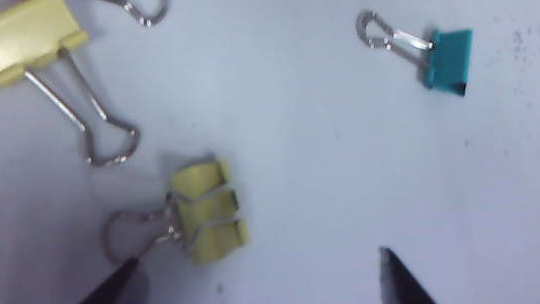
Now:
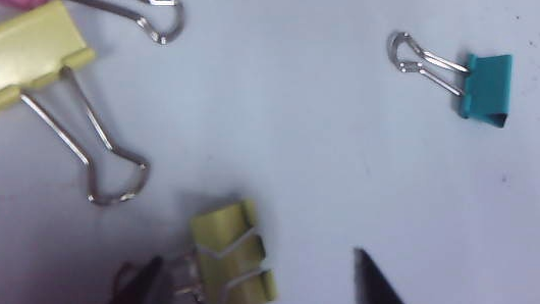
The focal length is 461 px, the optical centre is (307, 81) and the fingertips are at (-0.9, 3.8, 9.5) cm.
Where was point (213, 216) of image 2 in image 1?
[191, 172]
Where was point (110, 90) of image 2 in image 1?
[102, 67]
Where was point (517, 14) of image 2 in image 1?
out of view
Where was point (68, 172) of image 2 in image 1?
[68, 138]
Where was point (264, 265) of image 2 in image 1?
[237, 215]
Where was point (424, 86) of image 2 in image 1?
[390, 60]
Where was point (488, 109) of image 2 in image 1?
[450, 80]
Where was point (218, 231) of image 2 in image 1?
[195, 183]
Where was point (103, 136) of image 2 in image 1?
[98, 107]
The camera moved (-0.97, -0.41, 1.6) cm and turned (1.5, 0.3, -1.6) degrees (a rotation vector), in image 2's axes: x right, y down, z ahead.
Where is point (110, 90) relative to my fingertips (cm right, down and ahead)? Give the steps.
In image 1: (102, 67)
Lens distortion: small, but the parallax is too slight for a reliable depth
Depth by eye ≈ 11.4 cm
Right of the camera = (x - centre x) × depth / focal length = (110 - 307) × 11.4 / 461 = -4.9 cm
Down from the camera = (y - centre y) × depth / focal length = (90 - 81) × 11.4 / 461 = 0.2 cm
From the fingertips = (right, down, depth) - fingertips = (-4.9, 0.2, 11.4) - (-0.9, 3.8, 9.5) = (-4.0, -3.6, 1.9) cm
Between the fingers? no
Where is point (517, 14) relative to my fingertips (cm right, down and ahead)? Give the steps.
In image 1: out of view, so can't triangulate
Depth by eye ≈ 20.2 cm
Right of the camera = (x - centre x) × depth / focal length = (517 - 307) × 20.2 / 461 = 9.2 cm
Down from the camera = (y - centre y) × depth / focal length = (14 - 81) × 20.2 / 461 = -2.9 cm
From the fingertips = (right, down, depth) - fingertips = (9.2, -2.9, 20.2) - (-0.9, 3.8, 9.5) = (10.1, -6.7, 10.7) cm
Between the fingers? no
